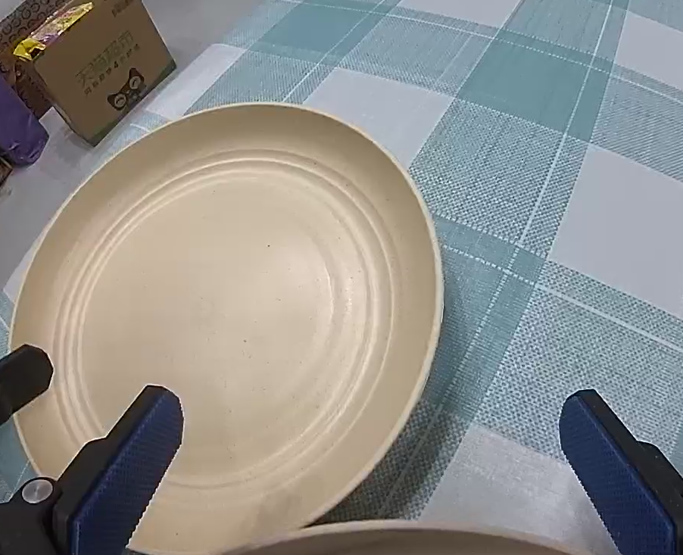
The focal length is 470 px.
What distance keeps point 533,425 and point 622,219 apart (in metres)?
0.100

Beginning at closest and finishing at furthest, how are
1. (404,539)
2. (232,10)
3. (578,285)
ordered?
(404,539) < (578,285) < (232,10)

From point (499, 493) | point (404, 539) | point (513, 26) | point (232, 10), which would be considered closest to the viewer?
point (404, 539)

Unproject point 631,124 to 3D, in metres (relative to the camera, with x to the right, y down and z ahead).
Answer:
(0.151, -0.080, 0.199)

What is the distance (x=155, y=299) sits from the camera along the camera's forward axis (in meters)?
0.203

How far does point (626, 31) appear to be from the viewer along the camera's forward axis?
23.3 centimetres

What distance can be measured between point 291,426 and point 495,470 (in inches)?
2.92

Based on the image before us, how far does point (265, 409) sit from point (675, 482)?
0.139m

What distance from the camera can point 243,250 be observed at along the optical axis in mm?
201

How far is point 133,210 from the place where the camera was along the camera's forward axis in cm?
22.2

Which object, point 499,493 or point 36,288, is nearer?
point 499,493

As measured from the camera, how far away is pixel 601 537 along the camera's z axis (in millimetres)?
125

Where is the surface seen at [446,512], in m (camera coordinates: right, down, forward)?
(0.035, 0.081, 0.143)

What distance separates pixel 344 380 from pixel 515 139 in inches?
5.51

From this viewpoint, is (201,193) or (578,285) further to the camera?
(201,193)

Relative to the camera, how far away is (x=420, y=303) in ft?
0.511

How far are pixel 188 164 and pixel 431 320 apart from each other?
15.0 cm

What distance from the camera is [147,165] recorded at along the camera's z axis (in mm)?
222

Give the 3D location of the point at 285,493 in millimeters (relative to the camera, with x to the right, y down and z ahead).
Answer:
(-20, 73, 145)

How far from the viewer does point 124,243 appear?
216 millimetres

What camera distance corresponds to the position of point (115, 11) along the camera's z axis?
2.802ft

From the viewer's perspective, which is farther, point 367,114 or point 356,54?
point 356,54

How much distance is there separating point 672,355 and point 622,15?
0.242 m
